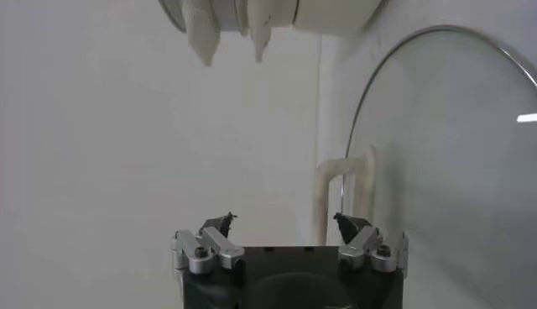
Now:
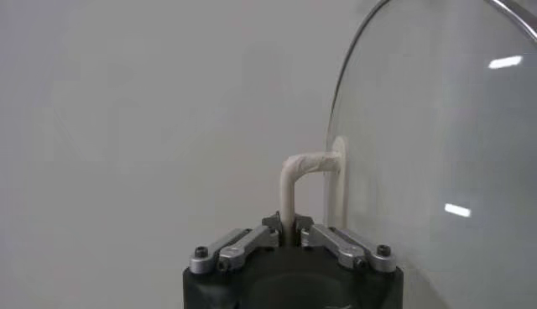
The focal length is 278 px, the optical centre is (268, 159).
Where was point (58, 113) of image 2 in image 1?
out of view
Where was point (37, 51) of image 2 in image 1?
out of view
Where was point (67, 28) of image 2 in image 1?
out of view
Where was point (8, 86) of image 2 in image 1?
out of view
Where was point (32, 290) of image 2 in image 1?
out of view
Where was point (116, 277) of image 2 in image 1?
out of view
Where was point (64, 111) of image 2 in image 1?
out of view
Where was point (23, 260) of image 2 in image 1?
out of view
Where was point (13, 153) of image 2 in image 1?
out of view
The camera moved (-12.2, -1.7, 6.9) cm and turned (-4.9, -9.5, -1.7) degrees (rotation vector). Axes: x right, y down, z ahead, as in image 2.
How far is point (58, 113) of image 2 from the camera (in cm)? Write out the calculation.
In image 1: out of view, so can't triangulate
Depth by eye ≈ 50.3 cm
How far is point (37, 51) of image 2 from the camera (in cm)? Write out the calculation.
In image 1: out of view, so can't triangulate
Depth by eye ≈ 49.8 cm
